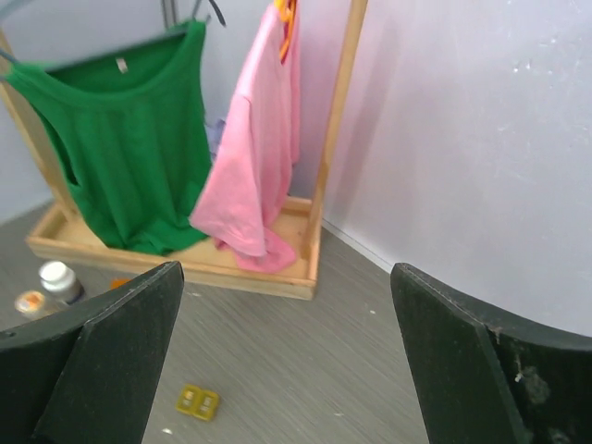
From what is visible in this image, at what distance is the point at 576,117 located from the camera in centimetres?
46.4

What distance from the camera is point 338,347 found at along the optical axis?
26.62 inches

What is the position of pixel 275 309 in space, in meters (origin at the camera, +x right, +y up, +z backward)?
(-0.031, -0.163, -0.714)

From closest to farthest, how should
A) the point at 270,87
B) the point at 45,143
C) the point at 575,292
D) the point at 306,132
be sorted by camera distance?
1. the point at 270,87
2. the point at 575,292
3. the point at 45,143
4. the point at 306,132

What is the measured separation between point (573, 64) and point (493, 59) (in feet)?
0.30

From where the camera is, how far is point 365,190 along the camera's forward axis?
768 mm

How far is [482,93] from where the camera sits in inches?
20.64

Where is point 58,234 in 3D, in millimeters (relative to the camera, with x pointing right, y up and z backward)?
(-491, -18, -761)

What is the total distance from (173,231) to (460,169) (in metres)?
0.58

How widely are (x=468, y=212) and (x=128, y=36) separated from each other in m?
0.82

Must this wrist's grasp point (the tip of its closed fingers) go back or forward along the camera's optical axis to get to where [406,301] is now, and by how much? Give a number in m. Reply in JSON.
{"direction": "back", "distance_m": 0.018}

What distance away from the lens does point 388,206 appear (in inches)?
29.48

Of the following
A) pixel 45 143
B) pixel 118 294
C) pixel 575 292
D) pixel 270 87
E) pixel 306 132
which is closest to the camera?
pixel 118 294

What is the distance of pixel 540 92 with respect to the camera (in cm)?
47.6

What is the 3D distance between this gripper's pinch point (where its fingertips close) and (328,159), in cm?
46.2

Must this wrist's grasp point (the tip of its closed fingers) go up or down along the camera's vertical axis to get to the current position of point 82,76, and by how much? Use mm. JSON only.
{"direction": "up", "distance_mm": 224}

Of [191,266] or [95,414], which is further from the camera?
[191,266]

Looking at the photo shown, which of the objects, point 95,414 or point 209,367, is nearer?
point 95,414

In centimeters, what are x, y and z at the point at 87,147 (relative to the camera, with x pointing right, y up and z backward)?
(-31.1, 12.0, -55.0)

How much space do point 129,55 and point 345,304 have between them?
578 mm

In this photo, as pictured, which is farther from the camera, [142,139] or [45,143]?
[45,143]

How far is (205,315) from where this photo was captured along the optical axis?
2.262ft

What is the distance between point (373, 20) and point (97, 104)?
0.44 m

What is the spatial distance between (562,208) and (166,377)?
2.211 feet

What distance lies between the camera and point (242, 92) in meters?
0.37

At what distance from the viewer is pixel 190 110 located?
2.174ft

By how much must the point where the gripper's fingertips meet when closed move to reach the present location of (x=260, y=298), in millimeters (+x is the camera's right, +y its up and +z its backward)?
(-59, -126, -577)
